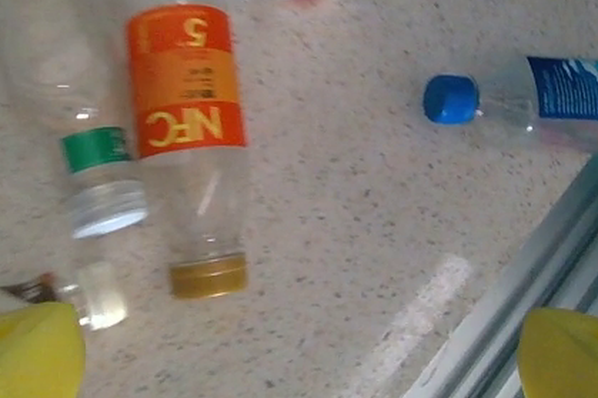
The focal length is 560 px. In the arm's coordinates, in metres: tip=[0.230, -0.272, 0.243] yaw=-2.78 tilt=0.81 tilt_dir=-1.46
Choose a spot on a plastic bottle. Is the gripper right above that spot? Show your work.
Plastic bottle: pixel (587, 104)
Spot straight below the gripper: (195, 315)
Offset right in the picture ≈ 0.224 m
Offset up in the picture ≈ 0.122 m
Picture right, in the arm's axes = (cos(yaw), sin(yaw)) = (cos(-2.78), sin(-2.78)) = (-0.935, -0.354)
Picture up, in the arm's axes = (-sin(yaw), cos(yaw)) = (0.354, -0.935)
Move = offset right × picture right + offset up × picture up = 0.224 × (-0.935, -0.354) + 0.122 × (0.354, -0.935) = (-0.166, -0.193) m
Goal = tip + move = (0.230, -0.272) + (-0.166, -0.193) = (0.064, -0.465) m
Distance to move = √((-0.166)² + (-0.193)²) = 0.255 m
Lined up (within 0.02 m)? 0.255 ≥ 0.02, so no
